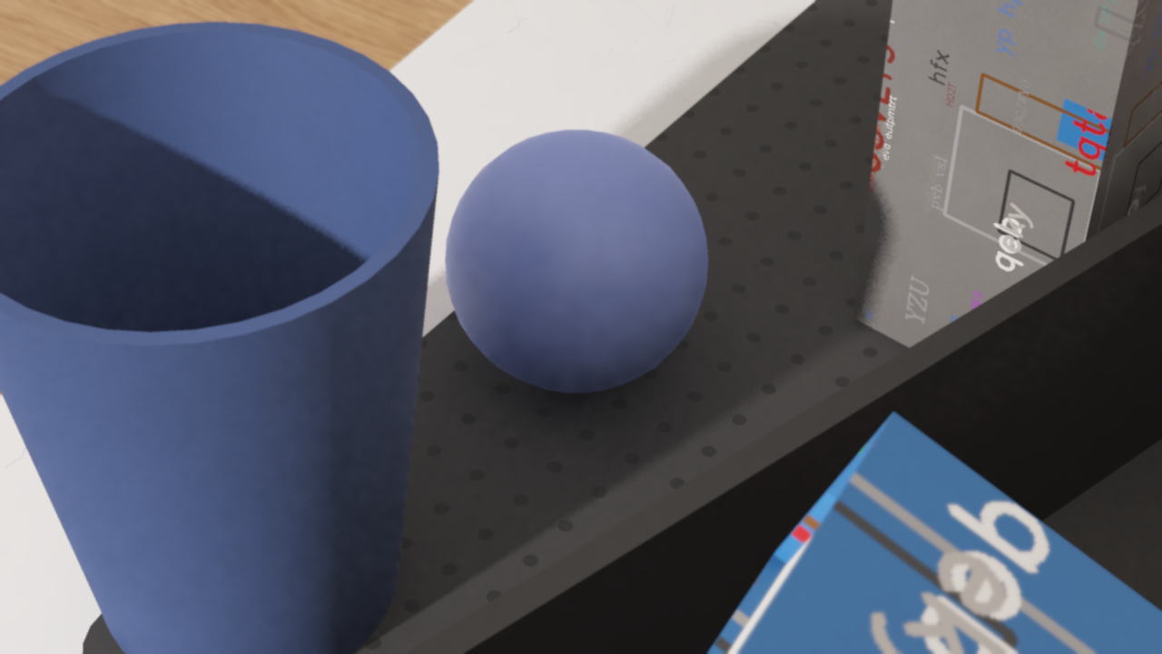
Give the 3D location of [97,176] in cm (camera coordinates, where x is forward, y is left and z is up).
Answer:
(39.5, 9.0, 2.8)

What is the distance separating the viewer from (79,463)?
0.36m

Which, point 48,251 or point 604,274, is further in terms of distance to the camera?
point 604,274

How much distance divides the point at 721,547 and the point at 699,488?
0.01 m

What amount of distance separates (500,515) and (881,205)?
0.349 ft

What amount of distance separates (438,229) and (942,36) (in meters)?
0.14

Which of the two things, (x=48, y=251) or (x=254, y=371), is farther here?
(x=48, y=251)

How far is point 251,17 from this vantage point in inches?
65.47

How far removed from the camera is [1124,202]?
0.43 m

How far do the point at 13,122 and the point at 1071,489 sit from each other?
0.731 feet

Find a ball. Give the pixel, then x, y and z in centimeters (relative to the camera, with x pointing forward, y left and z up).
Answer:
(576, 261), at (42.9, 0.1, 1.3)

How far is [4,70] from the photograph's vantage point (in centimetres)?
161.2

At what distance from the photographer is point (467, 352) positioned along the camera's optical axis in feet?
1.56

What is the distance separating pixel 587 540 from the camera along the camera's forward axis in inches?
17.19

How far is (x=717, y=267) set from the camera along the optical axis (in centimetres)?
49.8

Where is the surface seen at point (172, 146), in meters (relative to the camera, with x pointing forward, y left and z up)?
(0.399, 0.077, 0.034)

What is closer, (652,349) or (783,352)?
(652,349)

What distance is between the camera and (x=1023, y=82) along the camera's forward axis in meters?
0.41
